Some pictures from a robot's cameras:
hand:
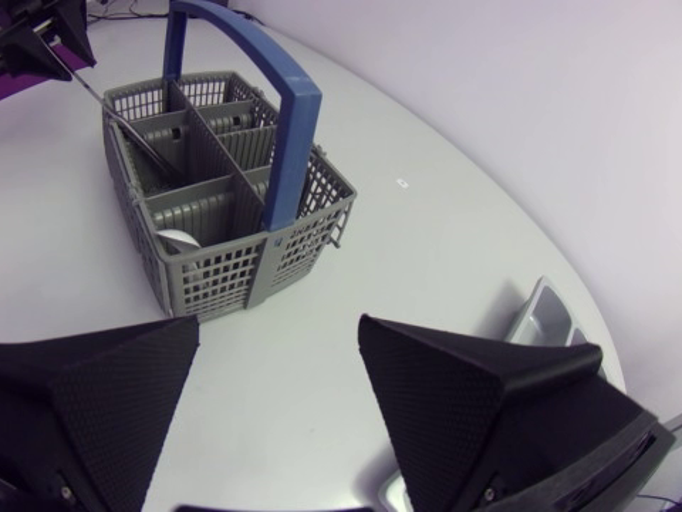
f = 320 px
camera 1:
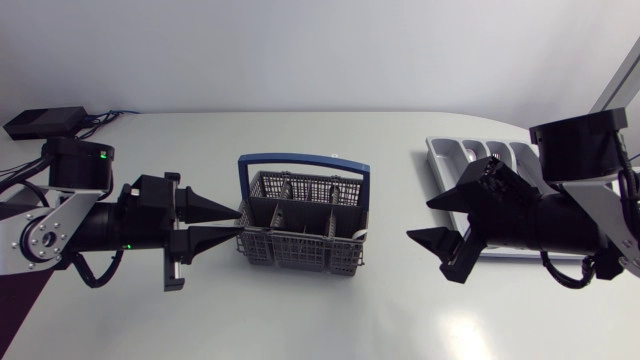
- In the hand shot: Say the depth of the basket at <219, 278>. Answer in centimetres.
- approximately 20.2 cm
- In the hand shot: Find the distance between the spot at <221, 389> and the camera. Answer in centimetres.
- approximately 23.4 cm
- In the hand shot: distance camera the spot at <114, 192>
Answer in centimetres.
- approximately 29.4 cm
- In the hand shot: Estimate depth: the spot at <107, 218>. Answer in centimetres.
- approximately 27.3 cm
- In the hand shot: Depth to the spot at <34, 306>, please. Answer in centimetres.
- approximately 19.2 cm
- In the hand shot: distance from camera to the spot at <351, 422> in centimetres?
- approximately 25.7 cm
